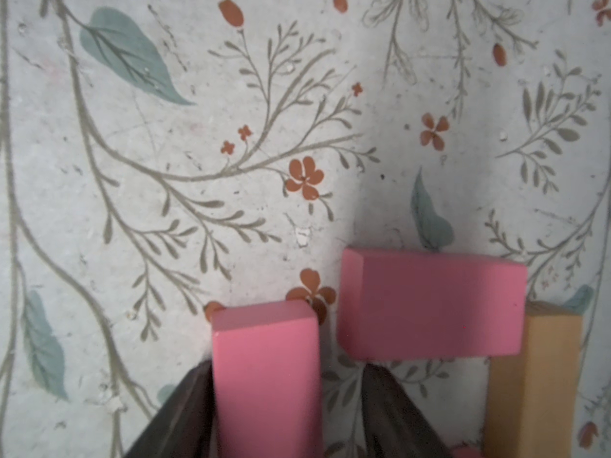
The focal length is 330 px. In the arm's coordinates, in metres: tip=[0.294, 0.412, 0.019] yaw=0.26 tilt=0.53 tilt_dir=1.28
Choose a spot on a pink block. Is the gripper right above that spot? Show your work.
Pink block: at (265, 338)
Where the gripper would land: (294, 384)
Offset right in the image ~ -0.011 m
Offset up in the image ~ 0.017 m
Image right, in the arm's axes = (cos(yaw), sin(yaw)) = (cos(0.26), sin(0.26)) = (0.966, 0.257)
Image up, in the arm's axes = (-sin(yaw), cos(yaw)) = (-0.257, 0.966)
Move = offset right * image right + offset up * image up = -0.011 * (0.966, 0.257) + 0.017 * (-0.257, 0.966) = (-0.015, 0.014) m
New position = tip + move = (0.294, 0.412) + (-0.015, 0.014) = (0.279, 0.426) m
Distance to move = sqrt((-0.015)**2 + 0.014**2) = 0.021 m
Lined up (within 0.02 m)? 0.021 >= 0.02, so no
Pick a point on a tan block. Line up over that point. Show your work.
Tan block: at (535, 378)
Where the gripper would land: (294, 384)
Offset right in the image ~ 0.084 m
Offset up in the image ~ -0.006 m
Image right, in the arm's axes = (cos(yaw), sin(yaw)) = (cos(0.26), sin(0.26)) = (0.966, 0.257)
Image up, in the arm's axes = (-sin(yaw), cos(yaw)) = (-0.257, 0.966)
Move = offset right * image right + offset up * image up = 0.084 * (0.966, 0.257) + (-0.006) * (-0.257, 0.966) = (0.083, 0.016) m
New position = tip + move = (0.294, 0.412) + (0.083, 0.016) = (0.377, 0.428) m
Distance to move = sqrt(0.083**2 + 0.016**2) = 0.085 m
Lined up before moving (within 0.02 m)? 0.085 >= 0.02, so no
